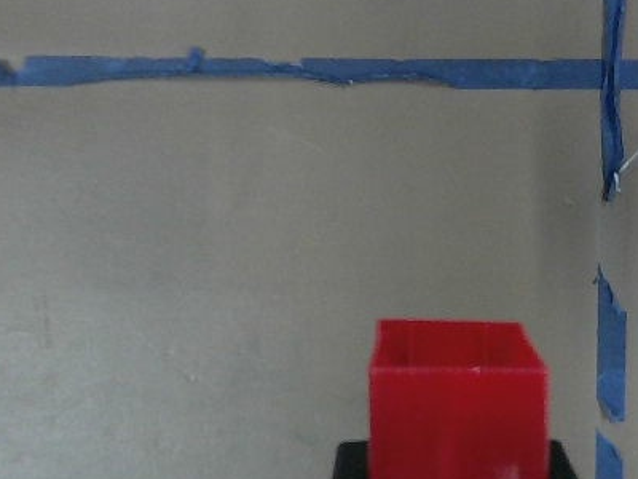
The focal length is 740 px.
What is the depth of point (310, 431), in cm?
25.6
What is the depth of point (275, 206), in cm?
25.0
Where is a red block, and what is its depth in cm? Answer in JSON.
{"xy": [456, 387], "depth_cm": 12.4}
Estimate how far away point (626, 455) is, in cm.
26.2
